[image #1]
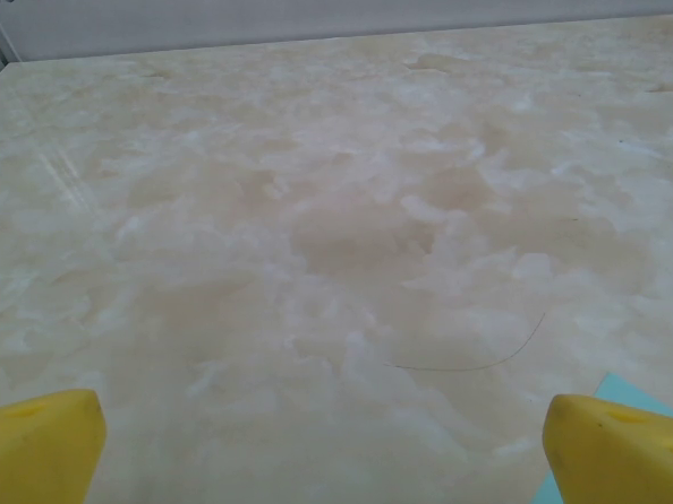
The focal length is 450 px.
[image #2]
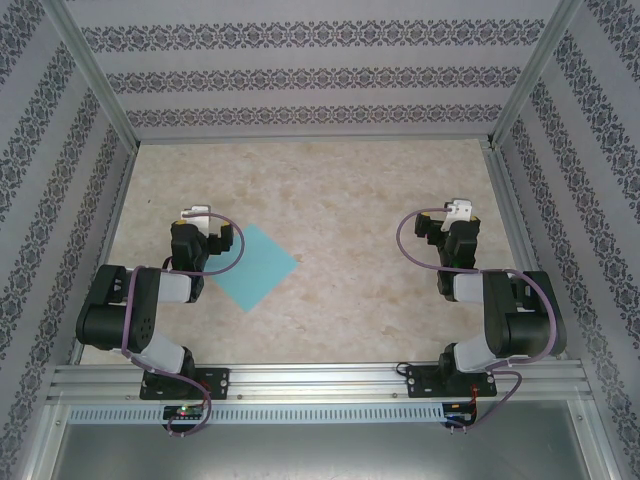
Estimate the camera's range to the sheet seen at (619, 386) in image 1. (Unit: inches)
6.7
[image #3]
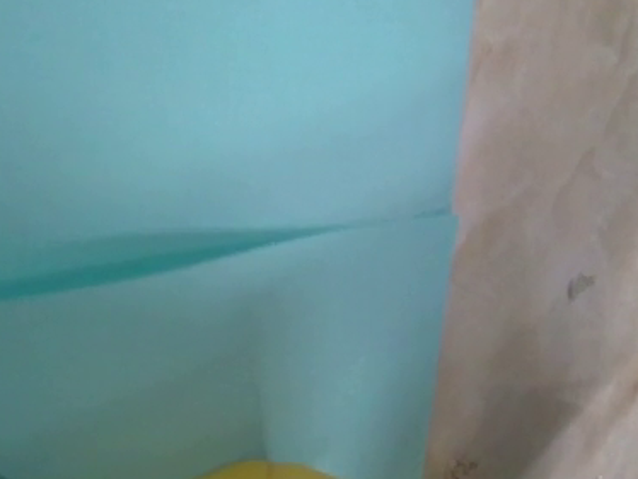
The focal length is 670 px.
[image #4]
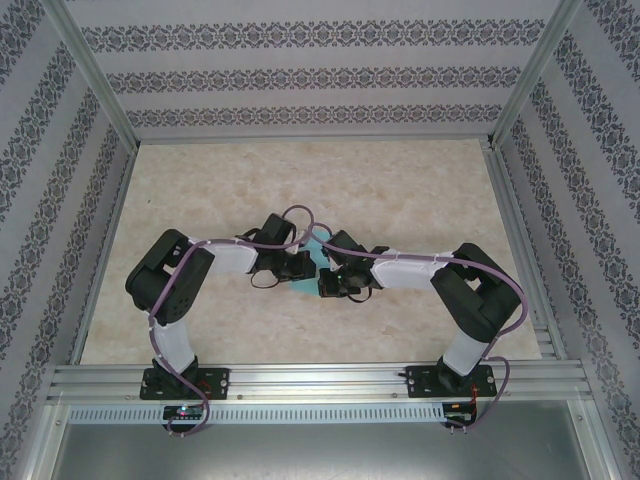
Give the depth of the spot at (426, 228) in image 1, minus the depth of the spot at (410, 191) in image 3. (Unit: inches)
4.8
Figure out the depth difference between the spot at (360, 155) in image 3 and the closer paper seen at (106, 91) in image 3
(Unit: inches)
1.2
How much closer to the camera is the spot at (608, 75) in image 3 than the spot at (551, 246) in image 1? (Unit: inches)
2.7
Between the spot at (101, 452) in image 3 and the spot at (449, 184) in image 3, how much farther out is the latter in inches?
1.7
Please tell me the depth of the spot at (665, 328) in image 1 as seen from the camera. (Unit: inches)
7.3
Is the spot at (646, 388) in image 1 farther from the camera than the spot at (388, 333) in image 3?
yes
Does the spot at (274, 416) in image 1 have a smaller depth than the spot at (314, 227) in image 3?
no
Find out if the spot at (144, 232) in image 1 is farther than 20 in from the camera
no
